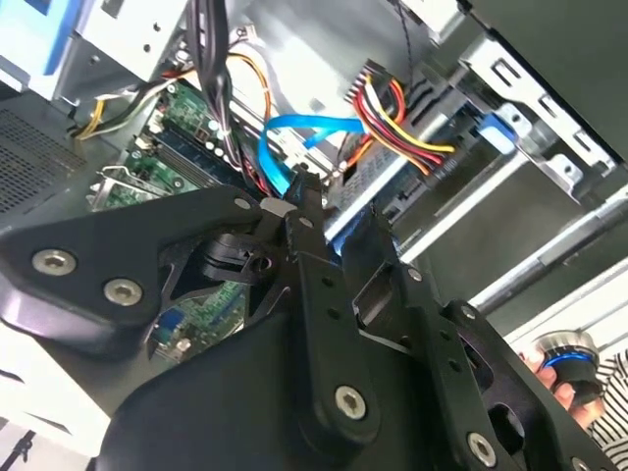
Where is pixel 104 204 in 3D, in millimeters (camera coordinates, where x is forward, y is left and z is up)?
(364, 195, 27)

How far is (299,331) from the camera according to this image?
2.95 inches

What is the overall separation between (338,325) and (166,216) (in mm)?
46

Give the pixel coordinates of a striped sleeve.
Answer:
[610, 397]

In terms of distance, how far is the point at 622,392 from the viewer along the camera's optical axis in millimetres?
668

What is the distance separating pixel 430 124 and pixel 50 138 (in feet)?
0.986

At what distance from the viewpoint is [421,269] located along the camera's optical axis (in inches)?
11.93

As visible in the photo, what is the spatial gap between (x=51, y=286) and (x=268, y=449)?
4.2cm

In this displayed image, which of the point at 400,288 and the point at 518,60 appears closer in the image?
the point at 400,288

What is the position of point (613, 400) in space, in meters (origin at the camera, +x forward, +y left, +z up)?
(0.679, -0.532, -0.295)

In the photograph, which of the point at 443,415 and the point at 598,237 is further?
the point at 598,237

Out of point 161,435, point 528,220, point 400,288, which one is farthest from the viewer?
point 528,220

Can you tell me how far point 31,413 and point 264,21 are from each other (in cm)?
30.1

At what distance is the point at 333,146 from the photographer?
336 mm

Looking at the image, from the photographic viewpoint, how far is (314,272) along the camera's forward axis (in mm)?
90

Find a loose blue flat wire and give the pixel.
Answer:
(297, 122)

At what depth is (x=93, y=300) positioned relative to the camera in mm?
62

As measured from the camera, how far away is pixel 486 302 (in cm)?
20.3

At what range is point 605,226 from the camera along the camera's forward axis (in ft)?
0.566
